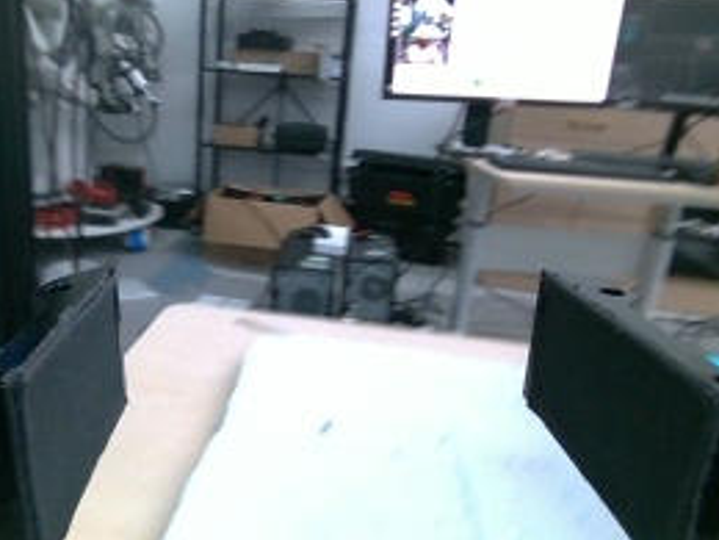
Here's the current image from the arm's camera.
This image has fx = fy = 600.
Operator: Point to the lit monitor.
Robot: (507, 31)
